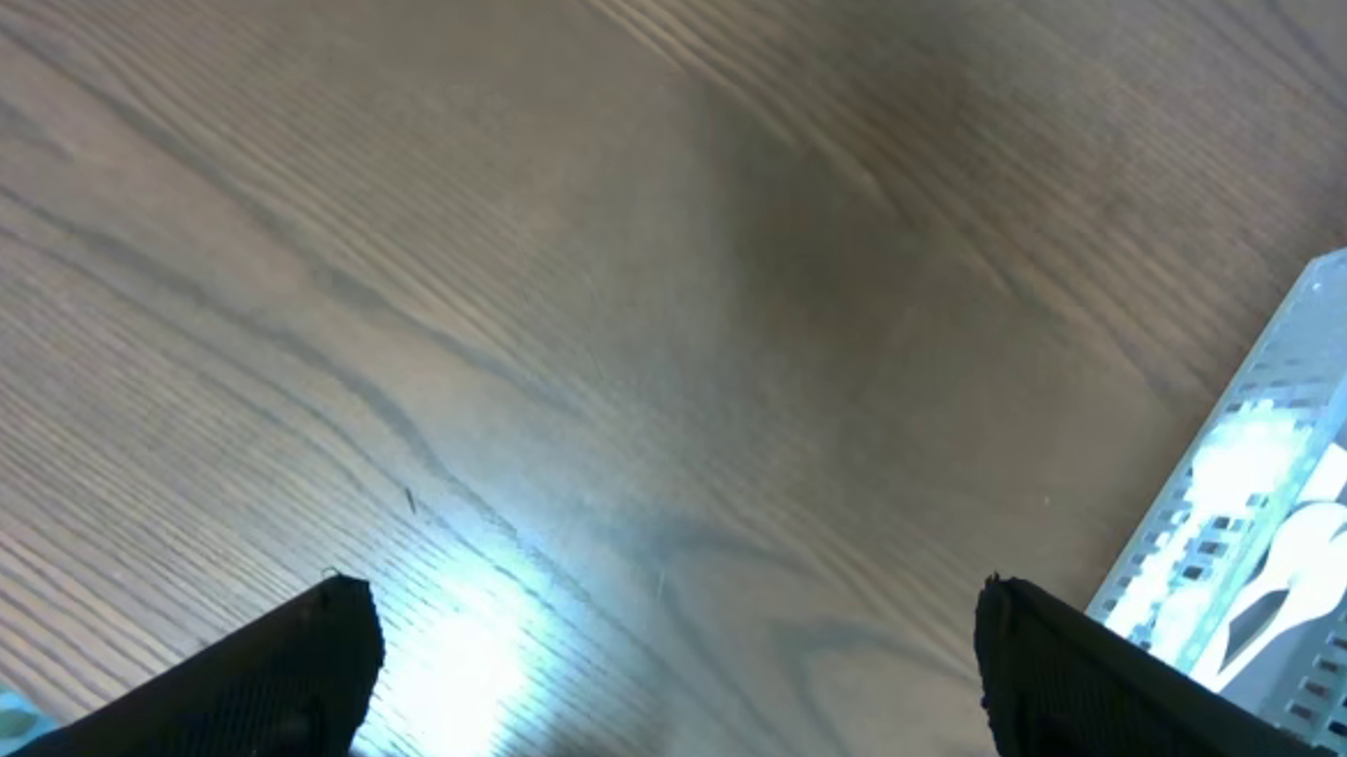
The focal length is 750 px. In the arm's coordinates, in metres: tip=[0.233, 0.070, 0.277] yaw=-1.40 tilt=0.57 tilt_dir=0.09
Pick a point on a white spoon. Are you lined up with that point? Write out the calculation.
White spoon: pixel (1318, 587)
Spot straight below the gripper: (634, 484)
Error right in the picture: about 0.344 m
Error up in the picture: about -0.047 m
Picture right, in the arm's axes = (cos(yaw), sin(yaw)) = (cos(-1.40), sin(-1.40)) = (0.170, -0.985)
Picture up, in the arm's axes = (-sin(yaw), cos(yaw)) = (0.985, 0.170)
Move = error right * picture right + error up * picture up = 0.344 * (0.170, -0.985) + (-0.047) * (0.985, 0.170) = (0.012, -0.347) m
New position = tip + move = (0.233, 0.070) + (0.012, -0.347) = (0.245, -0.277) m
Distance to move = sqrt(0.012^2 + (-0.347)^2) = 0.347 m
Lined up (within 0.02 m)? 0.347 >= 0.02, so no
